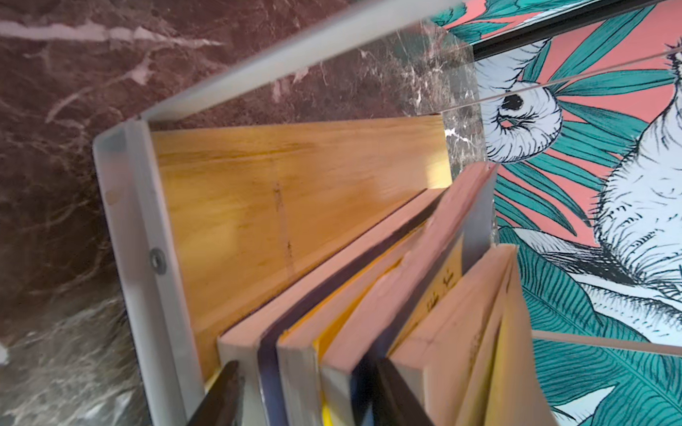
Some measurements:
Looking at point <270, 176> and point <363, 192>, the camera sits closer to point <270, 176>.
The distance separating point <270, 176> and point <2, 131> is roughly 81 millimetres.
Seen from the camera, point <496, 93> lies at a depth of 735 millimetres.
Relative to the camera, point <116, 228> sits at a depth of 103 millimetres.
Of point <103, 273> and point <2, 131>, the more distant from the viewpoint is point <103, 273>.
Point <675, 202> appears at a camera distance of 644 millimetres.
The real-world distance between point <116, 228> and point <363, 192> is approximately 117 millimetres.
